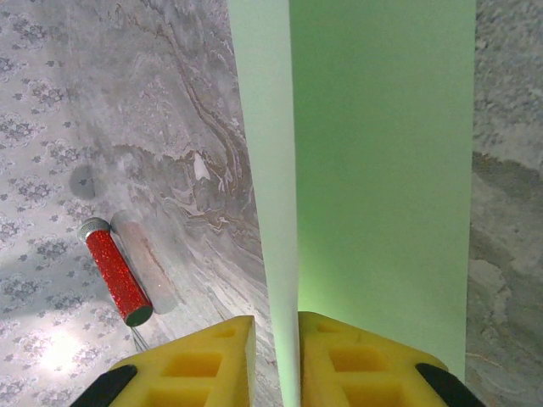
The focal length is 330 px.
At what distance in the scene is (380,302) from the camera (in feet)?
0.36

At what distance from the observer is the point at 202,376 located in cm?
7.3

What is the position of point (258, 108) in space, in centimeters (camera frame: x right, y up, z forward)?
(-0.6, 4.1, 14.3)

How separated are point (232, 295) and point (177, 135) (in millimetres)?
115

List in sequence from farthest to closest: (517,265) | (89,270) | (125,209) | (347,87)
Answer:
(89,270), (125,209), (347,87), (517,265)

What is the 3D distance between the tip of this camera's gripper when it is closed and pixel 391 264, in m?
0.04

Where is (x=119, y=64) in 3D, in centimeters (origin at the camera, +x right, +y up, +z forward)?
(-14.0, 12.8, 29.9)

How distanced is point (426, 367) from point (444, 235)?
0.04 meters

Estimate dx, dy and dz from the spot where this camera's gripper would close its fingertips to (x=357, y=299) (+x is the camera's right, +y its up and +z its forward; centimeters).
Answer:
(3.0, 0.1, 2.6)

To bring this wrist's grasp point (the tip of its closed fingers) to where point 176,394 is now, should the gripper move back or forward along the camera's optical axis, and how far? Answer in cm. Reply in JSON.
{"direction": "back", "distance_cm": 3.4}

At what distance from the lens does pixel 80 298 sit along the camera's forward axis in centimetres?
65.6

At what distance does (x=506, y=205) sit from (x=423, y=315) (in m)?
0.04

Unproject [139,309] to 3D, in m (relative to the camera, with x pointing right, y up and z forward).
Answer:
(-0.178, -0.142, 0.441)

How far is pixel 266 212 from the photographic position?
15.8 centimetres

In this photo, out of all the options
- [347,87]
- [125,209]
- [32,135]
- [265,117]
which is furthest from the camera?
[32,135]

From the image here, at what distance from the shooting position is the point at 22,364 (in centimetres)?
60.5

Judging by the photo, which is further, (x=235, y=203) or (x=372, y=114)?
(x=235, y=203)

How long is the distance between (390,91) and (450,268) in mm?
51

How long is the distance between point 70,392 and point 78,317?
0.15 m

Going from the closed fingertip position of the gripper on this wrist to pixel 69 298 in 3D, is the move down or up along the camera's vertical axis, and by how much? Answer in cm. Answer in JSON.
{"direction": "down", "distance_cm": 15.1}

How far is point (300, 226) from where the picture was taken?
13.3 cm

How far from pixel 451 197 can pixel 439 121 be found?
0.02 metres

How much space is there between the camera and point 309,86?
0.11 m

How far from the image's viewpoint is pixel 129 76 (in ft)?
0.93

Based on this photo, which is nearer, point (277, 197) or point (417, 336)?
point (417, 336)

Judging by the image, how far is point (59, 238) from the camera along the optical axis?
0.63 meters
